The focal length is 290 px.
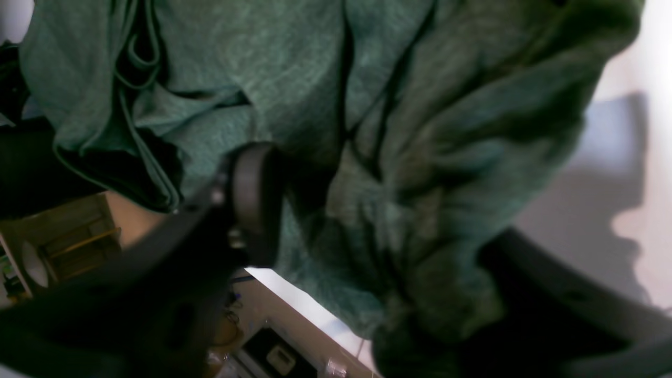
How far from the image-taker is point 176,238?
6.8 cm

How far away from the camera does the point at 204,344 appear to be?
0.253ft

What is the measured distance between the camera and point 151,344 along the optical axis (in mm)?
61

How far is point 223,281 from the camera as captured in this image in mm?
85

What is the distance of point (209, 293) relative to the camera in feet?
0.26

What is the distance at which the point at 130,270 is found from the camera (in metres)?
0.06
